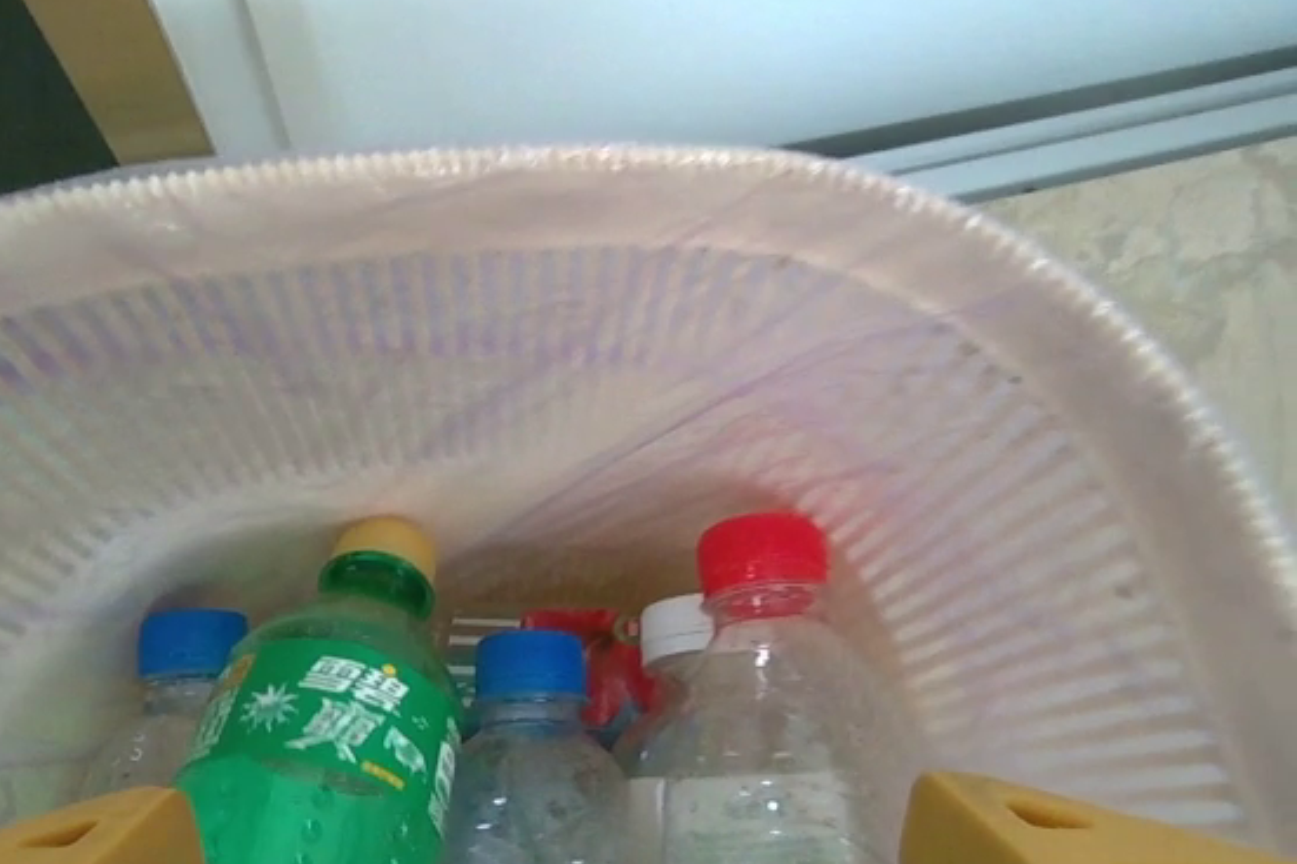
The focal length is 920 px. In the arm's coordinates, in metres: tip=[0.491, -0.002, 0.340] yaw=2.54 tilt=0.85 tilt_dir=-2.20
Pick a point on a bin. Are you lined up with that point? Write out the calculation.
Bin: pixel (500, 180)
Going straight down, the gripper lands at: (521, 844)
Gap right in the image ≈ -0.006 m
Gap up in the image ≈ 0.094 m
Image right, in the arm's axes = (cos(yaw), sin(yaw)) = (cos(2.54), sin(2.54)) = (-0.824, 0.566)
Image up, in the arm's axes = (-sin(yaw), cos(yaw)) = (-0.566, -0.824)
Move = gap right * image right + gap up * image up = -0.006 * (-0.824, 0.566) + 0.094 * (-0.566, -0.824) = (-0.048, -0.081) m
Target = tip + move = (0.491, -0.002) + (-0.048, -0.081) = (0.443, -0.083) m
Distance to move = sqrt((-0.048)^2 + (-0.081)^2) = 0.094 m
Lined up (within 0.02 m)? 0.094 >= 0.02, so no
